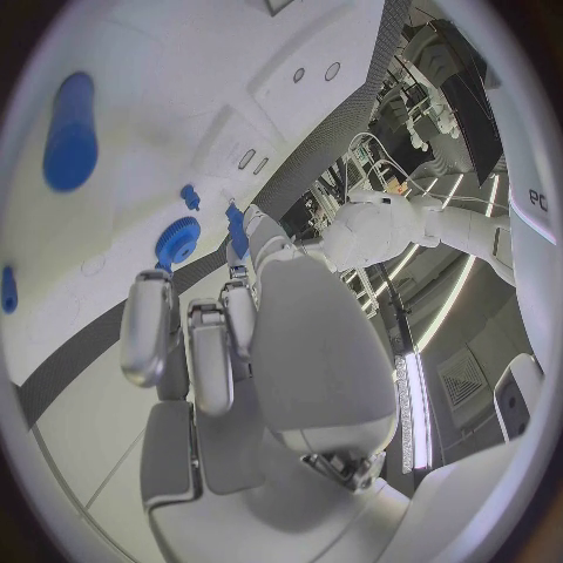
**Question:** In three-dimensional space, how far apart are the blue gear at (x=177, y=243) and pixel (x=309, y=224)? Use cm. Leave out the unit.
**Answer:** 192.0

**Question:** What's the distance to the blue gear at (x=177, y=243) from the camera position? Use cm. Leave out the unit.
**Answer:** 16.1

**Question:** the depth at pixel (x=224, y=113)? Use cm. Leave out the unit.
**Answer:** 9.0

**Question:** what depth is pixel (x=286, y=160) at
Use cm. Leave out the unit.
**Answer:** 25.8

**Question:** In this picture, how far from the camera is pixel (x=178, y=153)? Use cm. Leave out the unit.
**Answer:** 9.0

